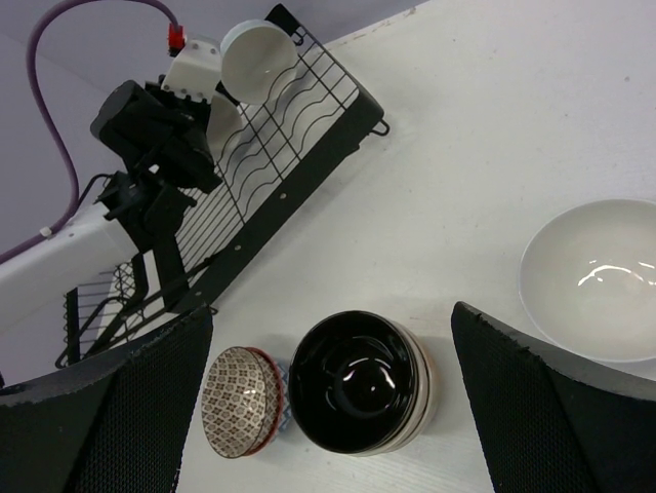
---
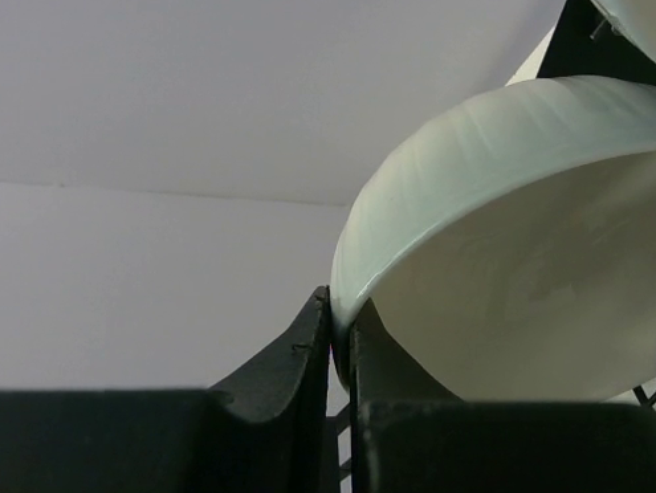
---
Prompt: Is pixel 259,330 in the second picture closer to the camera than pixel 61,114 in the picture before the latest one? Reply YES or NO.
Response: YES

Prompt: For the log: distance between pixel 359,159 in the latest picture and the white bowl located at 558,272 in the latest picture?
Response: 14.1 inches

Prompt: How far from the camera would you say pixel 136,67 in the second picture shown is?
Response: 15.0 inches

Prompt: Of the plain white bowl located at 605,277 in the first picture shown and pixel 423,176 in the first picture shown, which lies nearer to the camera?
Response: the plain white bowl located at 605,277 in the first picture shown

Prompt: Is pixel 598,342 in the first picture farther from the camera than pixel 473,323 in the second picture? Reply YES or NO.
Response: YES

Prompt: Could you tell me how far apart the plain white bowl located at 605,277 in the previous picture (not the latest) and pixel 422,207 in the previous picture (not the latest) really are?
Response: 7.4 inches

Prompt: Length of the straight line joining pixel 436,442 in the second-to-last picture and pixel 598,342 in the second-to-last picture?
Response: 6.4 inches

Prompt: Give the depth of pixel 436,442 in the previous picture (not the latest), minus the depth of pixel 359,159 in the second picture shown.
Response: -5.3 inches

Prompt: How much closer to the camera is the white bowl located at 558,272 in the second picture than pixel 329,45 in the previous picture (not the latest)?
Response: 18.6 inches

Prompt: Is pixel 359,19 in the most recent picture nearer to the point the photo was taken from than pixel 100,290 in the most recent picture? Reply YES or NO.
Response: YES

